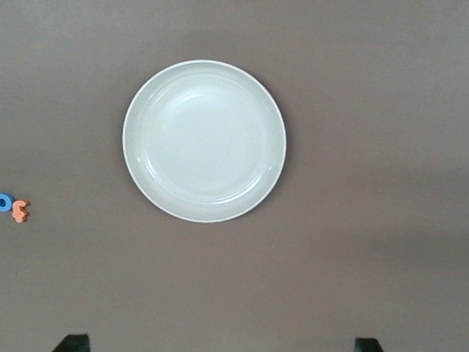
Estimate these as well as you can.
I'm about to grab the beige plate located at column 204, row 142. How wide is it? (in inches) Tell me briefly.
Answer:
Approximately 7.9 inches.
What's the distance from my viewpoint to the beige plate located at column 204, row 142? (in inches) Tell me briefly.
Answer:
22.2 inches from the camera.
